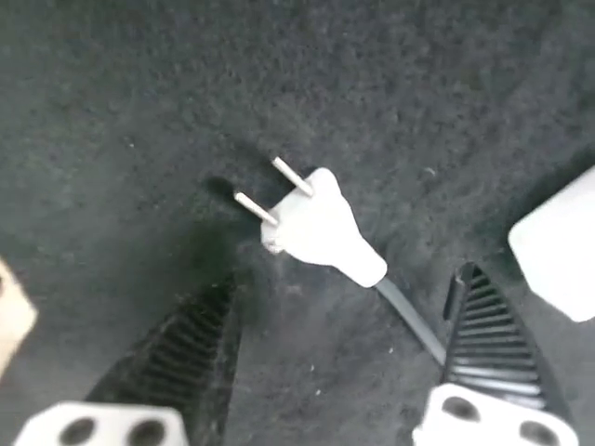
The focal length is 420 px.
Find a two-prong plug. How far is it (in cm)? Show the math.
Location: (316, 233)
Edge pixels: (312, 263), (340, 189)
Size in pixels = sqrt((340 - 312)^2 + (263 - 189)^2) = 79 px
Real size: about 2.3 cm
Depth = focal length * real size / size in pixels = 420 * 2.3 / 79 = 12.2 cm
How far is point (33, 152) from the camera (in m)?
0.097
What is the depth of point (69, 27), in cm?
8.7
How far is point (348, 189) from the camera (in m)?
0.117
